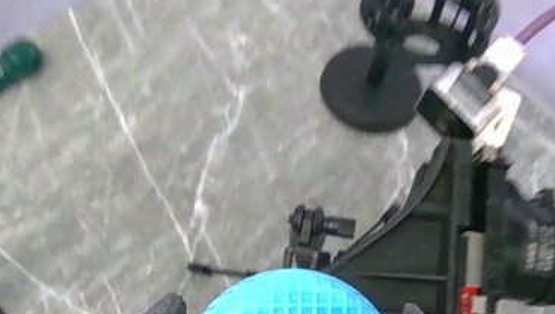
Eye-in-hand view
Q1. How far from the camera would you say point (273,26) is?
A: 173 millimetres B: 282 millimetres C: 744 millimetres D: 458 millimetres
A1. C

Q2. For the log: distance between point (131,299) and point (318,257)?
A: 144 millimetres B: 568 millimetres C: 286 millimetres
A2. C

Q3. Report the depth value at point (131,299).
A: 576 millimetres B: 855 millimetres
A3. A

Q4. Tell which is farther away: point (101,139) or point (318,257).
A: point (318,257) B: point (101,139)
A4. B

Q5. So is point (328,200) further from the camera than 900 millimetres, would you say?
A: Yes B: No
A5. B

